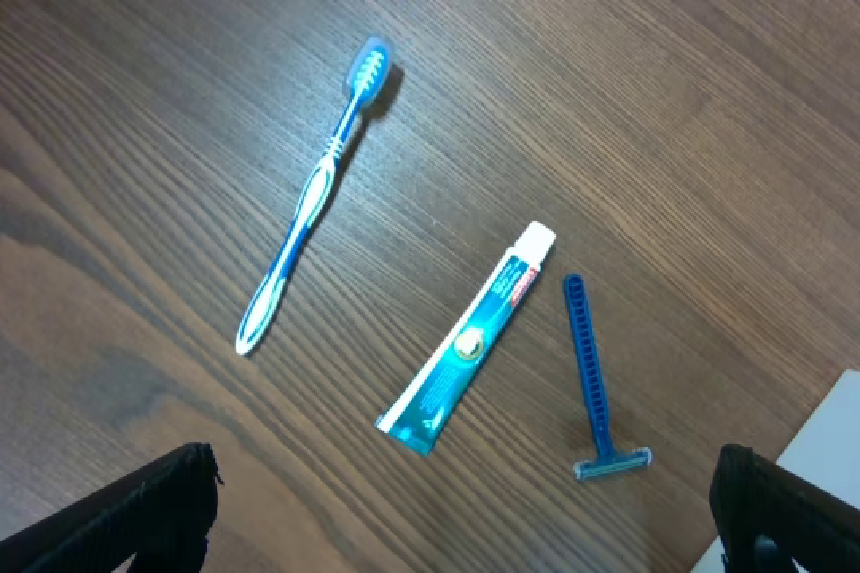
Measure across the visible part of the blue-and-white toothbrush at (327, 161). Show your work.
Real span ≈ 18.9 cm
Opposite edges: (240, 354), (383, 40)
Span in the image = √((383 − 240)² + (354 − 40)²) = 345 px
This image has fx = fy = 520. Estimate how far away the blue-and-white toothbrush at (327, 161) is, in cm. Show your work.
Depth = focal length × real span ÷ span in the image = 520 × 18.9 ÷ 345 = 28.5 cm
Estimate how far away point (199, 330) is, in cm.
28.9
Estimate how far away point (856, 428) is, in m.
0.271
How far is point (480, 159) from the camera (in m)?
0.297
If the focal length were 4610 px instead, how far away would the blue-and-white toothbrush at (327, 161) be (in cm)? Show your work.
Depth = focal length × real span ÷ span in the image = 4610 × 18.9 ÷ 345 = 252.5 cm
